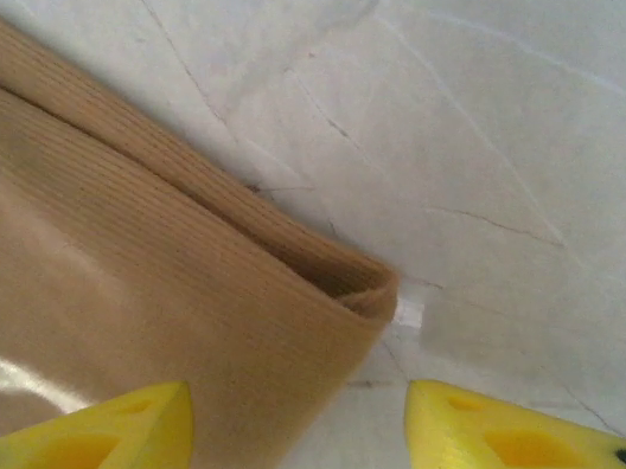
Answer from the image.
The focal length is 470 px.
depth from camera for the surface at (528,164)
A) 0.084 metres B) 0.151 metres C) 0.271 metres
A
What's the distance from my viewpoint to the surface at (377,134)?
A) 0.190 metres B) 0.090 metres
B
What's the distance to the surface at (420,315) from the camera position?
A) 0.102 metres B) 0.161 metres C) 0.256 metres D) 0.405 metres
A
